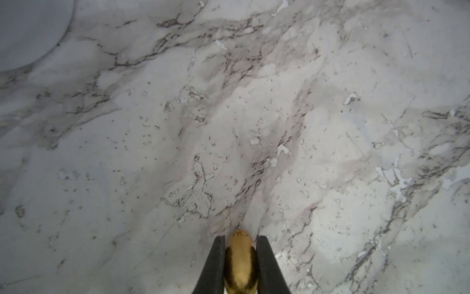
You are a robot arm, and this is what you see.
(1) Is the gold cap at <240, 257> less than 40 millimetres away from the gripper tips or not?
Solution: yes
